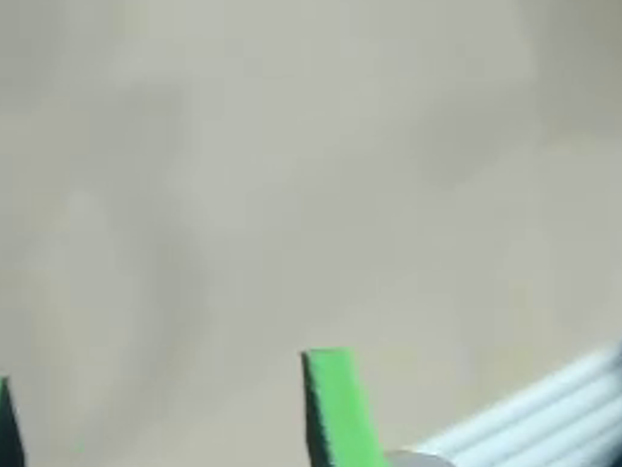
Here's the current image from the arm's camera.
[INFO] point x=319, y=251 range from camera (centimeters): 35.0
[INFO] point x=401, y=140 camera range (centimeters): 34.7
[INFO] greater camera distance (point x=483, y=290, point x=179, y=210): point x=483, y=290
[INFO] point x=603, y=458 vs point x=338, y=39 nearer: point x=338, y=39
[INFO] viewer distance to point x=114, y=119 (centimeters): 29.5
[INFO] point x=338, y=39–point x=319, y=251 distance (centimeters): 8.4
